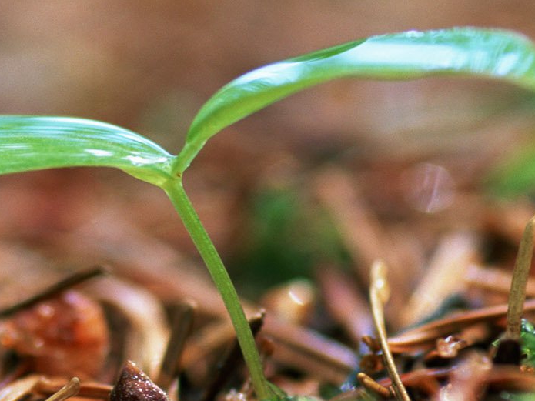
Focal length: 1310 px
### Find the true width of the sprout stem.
1 millimeter

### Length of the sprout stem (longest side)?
17 millimeters

